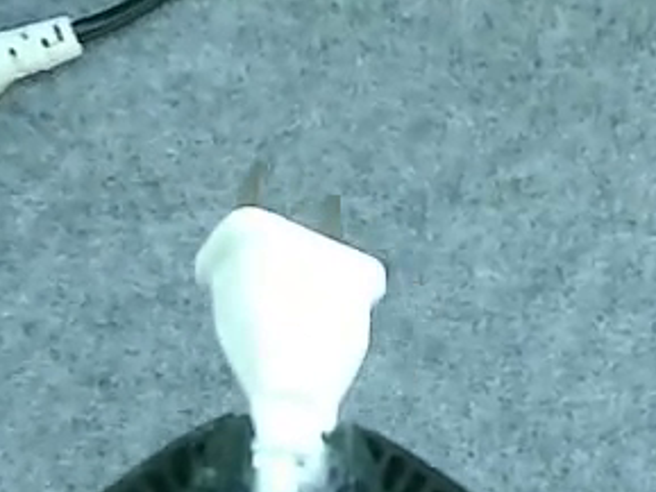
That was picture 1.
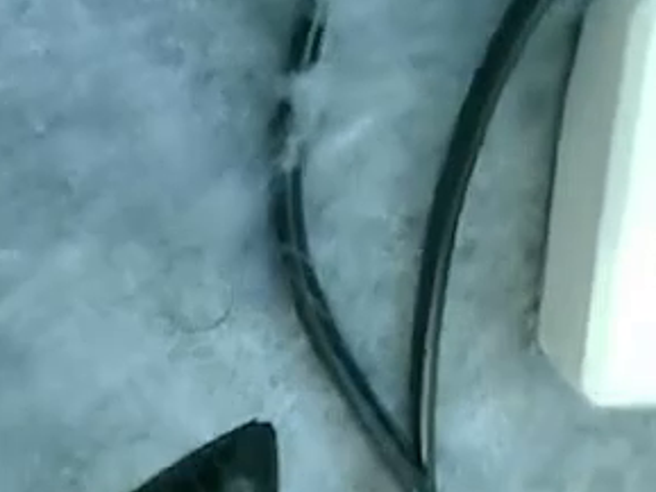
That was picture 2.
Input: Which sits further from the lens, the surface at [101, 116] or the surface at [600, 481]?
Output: the surface at [600, 481]
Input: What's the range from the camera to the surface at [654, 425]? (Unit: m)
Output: 0.145 m
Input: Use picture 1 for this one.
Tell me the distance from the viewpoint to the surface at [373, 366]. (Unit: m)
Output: 0.249 m
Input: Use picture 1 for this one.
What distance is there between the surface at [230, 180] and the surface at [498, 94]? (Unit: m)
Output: 0.067 m
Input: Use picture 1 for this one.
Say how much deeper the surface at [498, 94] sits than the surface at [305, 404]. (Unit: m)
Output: 0.112 m
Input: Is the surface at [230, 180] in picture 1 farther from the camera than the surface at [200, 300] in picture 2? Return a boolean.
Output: true
